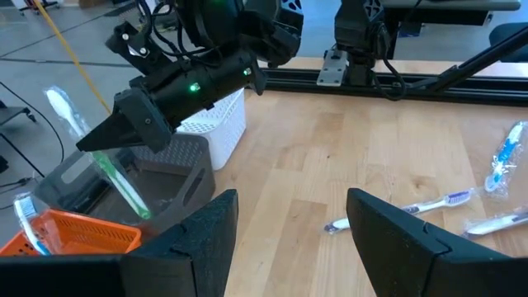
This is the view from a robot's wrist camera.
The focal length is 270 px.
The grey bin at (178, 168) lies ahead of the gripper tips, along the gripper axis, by 300 mm.
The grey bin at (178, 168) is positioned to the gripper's left.
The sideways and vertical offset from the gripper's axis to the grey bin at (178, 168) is 153 mm to the left and 119 mm down.
